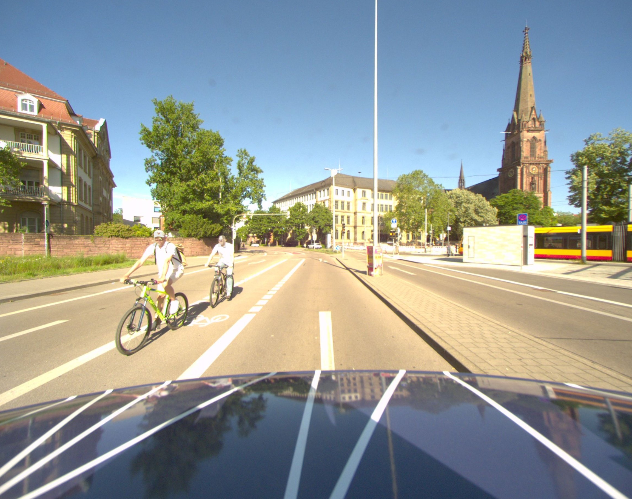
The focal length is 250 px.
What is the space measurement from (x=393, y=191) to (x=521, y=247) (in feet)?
185

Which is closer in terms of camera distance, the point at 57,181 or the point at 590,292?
the point at 590,292

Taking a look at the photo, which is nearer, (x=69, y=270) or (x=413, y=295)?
(x=413, y=295)

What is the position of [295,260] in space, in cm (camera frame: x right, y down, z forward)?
(-192, 108, 2406)

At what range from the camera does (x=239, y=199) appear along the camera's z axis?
35.4 meters

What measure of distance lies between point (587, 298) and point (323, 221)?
59340 millimetres

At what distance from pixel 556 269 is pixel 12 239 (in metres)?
38.4

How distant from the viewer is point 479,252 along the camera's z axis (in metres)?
18.7

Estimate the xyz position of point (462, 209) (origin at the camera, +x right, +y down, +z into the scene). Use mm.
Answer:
(38086, -10480, 64304)

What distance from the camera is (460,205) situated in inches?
2621

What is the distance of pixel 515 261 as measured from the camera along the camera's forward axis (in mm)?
16798

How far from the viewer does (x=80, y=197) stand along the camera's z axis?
3302 centimetres

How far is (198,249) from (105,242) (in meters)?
9.37

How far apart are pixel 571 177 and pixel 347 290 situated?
5428 centimetres

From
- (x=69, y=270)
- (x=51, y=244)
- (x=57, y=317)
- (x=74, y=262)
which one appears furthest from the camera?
(x=51, y=244)

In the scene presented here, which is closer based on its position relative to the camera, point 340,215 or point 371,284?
point 371,284

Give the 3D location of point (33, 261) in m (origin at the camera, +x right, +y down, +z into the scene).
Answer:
(-14.75, 0.64, 13.22)

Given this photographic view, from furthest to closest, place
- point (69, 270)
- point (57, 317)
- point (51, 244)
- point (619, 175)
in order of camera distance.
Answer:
point (619, 175) → point (51, 244) → point (69, 270) → point (57, 317)

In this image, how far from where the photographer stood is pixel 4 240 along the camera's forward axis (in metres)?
18.6

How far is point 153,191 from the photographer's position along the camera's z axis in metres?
34.1

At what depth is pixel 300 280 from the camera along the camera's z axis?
11620 millimetres

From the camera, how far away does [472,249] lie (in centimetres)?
1905

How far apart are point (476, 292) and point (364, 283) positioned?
3794 mm
